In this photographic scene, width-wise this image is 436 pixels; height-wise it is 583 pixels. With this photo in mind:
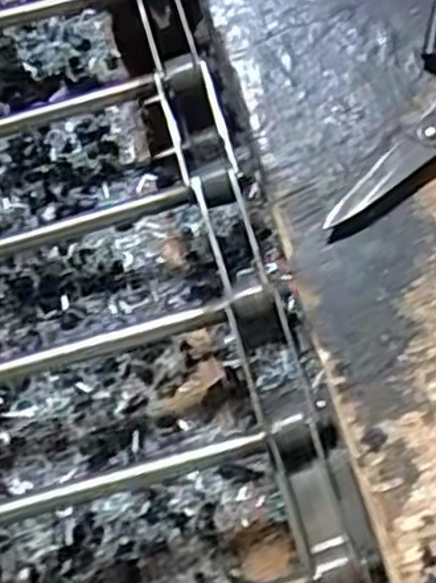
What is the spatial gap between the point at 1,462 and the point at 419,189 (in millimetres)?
263

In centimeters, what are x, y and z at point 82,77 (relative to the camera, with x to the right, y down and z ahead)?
(-8.5, -13.6, 53.4)

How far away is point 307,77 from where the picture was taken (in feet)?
1.305

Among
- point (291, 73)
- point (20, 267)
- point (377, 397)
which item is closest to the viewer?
point (377, 397)

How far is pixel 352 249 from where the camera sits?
37.6cm

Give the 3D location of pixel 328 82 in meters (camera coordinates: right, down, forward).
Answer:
(0.053, -0.101, 0.397)

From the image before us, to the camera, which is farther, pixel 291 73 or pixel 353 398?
pixel 291 73

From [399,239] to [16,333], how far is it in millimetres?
224

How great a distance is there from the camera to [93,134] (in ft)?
1.696

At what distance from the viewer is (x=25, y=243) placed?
17.66 inches

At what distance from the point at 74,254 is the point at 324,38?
18.6 cm

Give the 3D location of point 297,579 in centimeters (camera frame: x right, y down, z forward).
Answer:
(3.7, 12.6, 39.0)

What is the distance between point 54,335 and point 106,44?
19.4 cm

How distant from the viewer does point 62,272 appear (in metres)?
0.485

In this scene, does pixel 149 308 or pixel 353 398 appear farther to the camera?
pixel 149 308

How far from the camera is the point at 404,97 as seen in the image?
390 millimetres

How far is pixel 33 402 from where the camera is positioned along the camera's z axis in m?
0.479

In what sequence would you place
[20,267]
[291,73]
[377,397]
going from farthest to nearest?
[20,267]
[291,73]
[377,397]

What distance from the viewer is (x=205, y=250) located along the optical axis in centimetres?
49.1

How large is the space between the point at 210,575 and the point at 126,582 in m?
0.044

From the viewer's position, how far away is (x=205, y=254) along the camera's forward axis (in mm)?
490

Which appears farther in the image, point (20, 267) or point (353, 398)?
point (20, 267)
